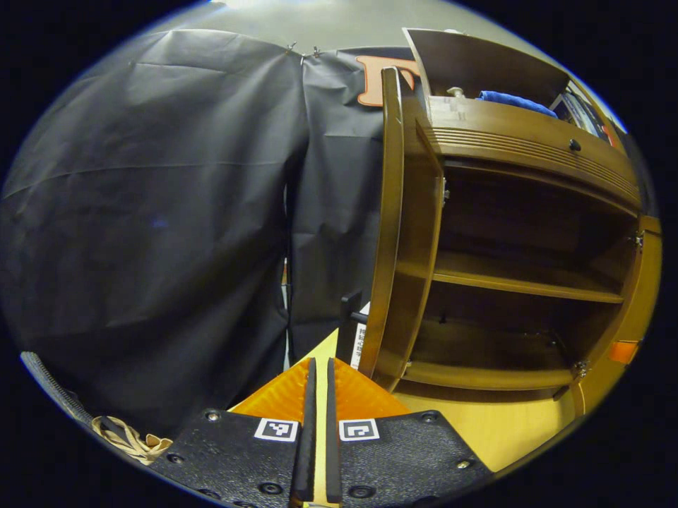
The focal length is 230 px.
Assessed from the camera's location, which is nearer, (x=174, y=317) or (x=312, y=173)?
(x=174, y=317)

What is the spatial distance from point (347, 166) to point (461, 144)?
42.5 centimetres

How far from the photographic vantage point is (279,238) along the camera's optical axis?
62.3cm

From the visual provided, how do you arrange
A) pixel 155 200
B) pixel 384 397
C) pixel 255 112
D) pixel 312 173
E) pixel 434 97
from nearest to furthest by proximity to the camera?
pixel 384 397
pixel 434 97
pixel 155 200
pixel 255 112
pixel 312 173

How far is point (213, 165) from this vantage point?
1.395 ft

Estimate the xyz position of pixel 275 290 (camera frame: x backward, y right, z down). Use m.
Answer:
(-0.662, -0.192, 0.127)

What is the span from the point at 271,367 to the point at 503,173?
2.970 feet

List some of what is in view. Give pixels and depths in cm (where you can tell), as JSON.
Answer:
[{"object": "blue cloth", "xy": [514, 101]}, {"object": "pale yellow floor", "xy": [495, 423]}, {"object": "black cloth wall", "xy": [157, 212], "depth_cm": 35.0}]

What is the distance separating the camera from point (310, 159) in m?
0.623

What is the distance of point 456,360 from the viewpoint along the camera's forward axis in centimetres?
39.8

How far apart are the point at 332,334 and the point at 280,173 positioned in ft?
1.918

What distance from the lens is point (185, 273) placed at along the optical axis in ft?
1.362

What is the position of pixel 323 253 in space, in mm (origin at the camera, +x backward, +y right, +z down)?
(-677, -48, -1)

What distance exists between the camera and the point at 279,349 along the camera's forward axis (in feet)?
2.387

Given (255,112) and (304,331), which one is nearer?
(255,112)

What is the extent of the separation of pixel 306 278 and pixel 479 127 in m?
0.622

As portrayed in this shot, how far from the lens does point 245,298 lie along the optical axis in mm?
565

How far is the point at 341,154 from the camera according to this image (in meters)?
0.636
